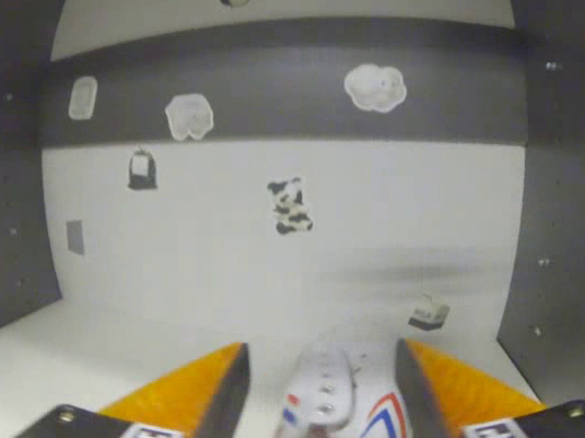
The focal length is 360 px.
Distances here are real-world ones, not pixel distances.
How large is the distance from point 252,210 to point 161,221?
94mm

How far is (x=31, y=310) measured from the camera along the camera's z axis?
320mm

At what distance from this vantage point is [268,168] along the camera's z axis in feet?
0.962

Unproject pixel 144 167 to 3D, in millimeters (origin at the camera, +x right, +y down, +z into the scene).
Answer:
(-142, -54, 311)

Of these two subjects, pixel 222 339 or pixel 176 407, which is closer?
pixel 176 407

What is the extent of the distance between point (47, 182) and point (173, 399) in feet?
1.195

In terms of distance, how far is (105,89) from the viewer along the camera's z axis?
298 millimetres

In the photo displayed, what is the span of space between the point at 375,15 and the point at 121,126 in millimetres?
263

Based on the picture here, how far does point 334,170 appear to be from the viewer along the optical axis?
28.5 cm

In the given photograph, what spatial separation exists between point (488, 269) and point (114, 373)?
346 millimetres

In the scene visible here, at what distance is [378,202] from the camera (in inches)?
11.26

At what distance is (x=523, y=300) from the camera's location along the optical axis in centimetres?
24.7

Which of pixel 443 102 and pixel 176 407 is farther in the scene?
pixel 443 102

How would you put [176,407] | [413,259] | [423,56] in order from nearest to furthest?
[176,407] < [423,56] < [413,259]

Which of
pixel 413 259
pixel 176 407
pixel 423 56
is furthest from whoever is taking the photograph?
pixel 413 259

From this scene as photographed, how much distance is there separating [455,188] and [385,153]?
0.070m

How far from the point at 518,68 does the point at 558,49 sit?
0.238 feet

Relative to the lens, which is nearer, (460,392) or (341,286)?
(460,392)

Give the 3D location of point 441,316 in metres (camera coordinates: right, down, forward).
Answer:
(0.140, 0.108, 0.301)

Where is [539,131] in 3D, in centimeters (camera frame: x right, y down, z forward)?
(19.5, -7.7, 21.9)

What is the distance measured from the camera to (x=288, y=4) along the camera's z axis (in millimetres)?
253

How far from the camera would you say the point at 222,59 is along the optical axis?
274 millimetres

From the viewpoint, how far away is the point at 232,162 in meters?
0.297
